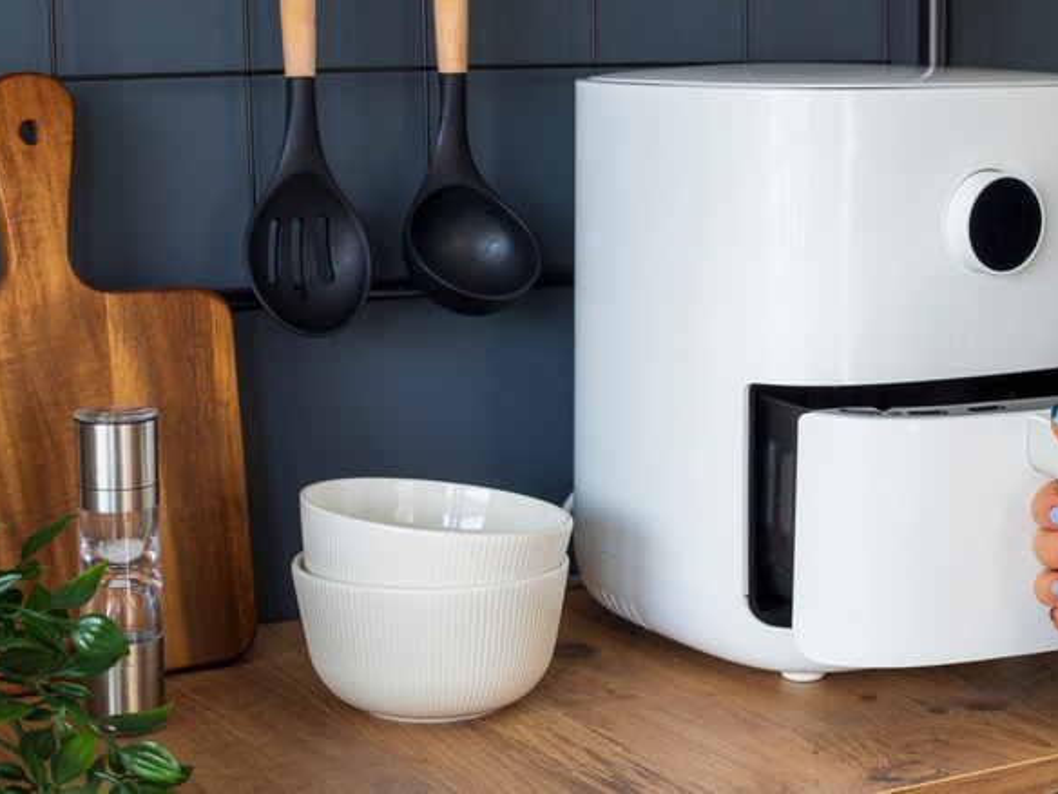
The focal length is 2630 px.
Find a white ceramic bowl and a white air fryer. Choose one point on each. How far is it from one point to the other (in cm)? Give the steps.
White ceramic bowl: at (432, 642), depth: about 128.9 cm
White air fryer: at (852, 359), depth: about 130.4 cm
Gap in the image plane: about 24.9 cm
Depth gap = 130.4 - 128.9 = 1.5 cm
Distance = sqrt(gap in the image plane^2 + depth gap^2) = sqrt(24.9^2 + 1.5^2) = 24.9 cm
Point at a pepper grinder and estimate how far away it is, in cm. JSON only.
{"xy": [122, 548], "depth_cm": 130.2}
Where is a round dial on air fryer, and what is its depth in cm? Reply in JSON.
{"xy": [995, 222], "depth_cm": 130.5}
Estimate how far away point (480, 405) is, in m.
1.550
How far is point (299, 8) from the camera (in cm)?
137.9
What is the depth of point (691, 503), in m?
1.359
